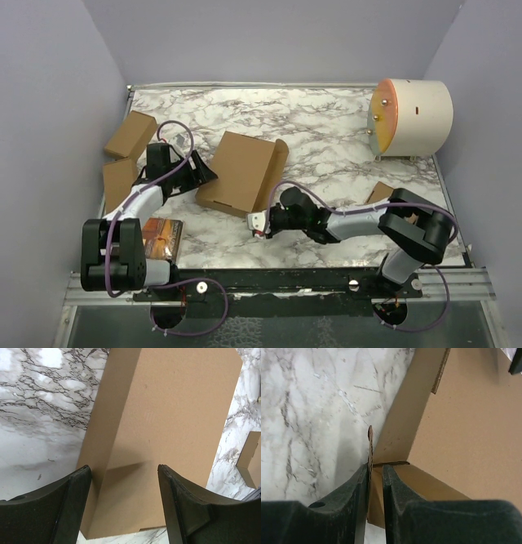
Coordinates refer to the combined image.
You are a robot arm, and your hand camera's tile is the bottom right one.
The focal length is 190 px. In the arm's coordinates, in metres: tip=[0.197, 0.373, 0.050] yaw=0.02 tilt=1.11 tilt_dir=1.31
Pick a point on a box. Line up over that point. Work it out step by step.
Box: at (469, 424)
Going straight down, the gripper lands at: (358, 468)
Offset right in the picture ≈ 0.074 m
Offset up in the picture ≈ 0.037 m
Picture right, in the arm's axes = (cos(yaw), sin(yaw)) = (cos(0.02), sin(0.02)) = (1.000, 0.020)
Picture up, in the arm's axes = (-sin(yaw), cos(yaw)) = (-0.020, 1.000)
Move = offset right × picture right + offset up × picture up = 0.074 × (1.000, 0.020) + 0.037 × (-0.020, 1.000) = (0.073, 0.038) m
Target = tip + move = (0.197, 0.373) + (0.073, 0.038) = (0.270, 0.411) m
Distance to move = √(0.073² + 0.038²) = 0.082 m
Lined up to begin with (within 0.02 m)? 0.082 ≥ 0.02, so no
